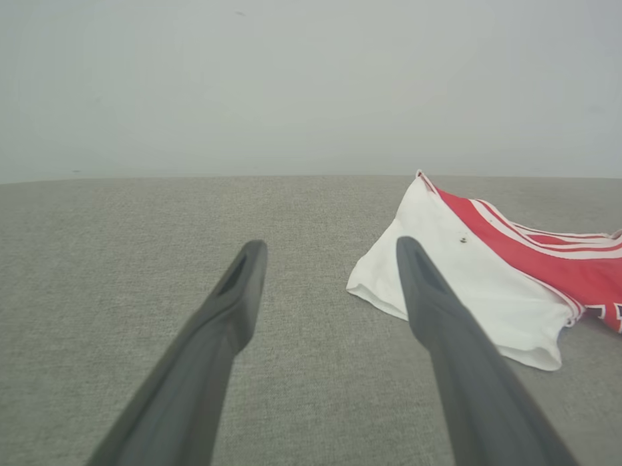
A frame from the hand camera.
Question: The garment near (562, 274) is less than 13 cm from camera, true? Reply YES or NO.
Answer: NO.

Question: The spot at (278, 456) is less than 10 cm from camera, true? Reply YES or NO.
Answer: NO.

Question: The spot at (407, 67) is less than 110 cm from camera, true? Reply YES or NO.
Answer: YES.

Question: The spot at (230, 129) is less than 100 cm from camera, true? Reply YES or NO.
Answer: YES.

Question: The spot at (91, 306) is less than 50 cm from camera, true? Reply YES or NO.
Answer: YES.

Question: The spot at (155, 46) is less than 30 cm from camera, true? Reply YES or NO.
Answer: NO.

